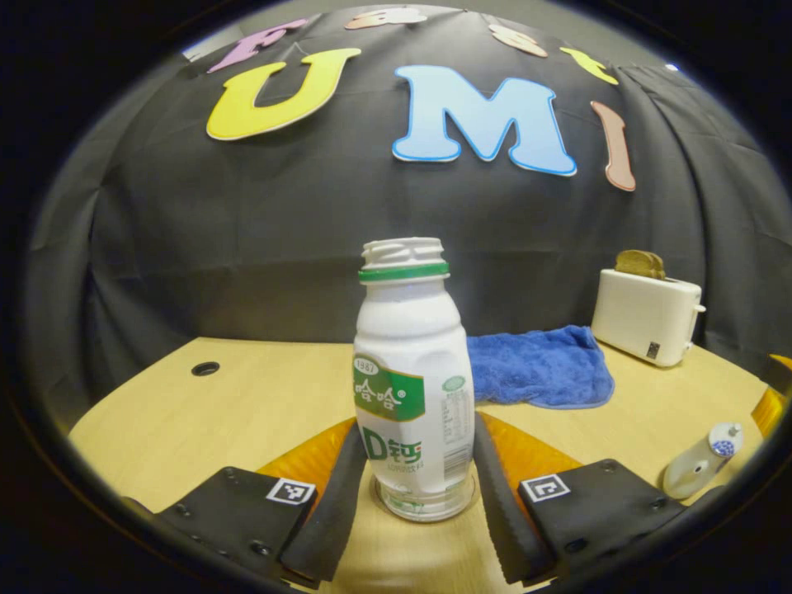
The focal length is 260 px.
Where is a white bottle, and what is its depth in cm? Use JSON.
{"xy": [413, 382], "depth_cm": 9.2}
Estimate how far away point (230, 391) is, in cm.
30.6
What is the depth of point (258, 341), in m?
0.48
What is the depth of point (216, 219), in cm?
36.9
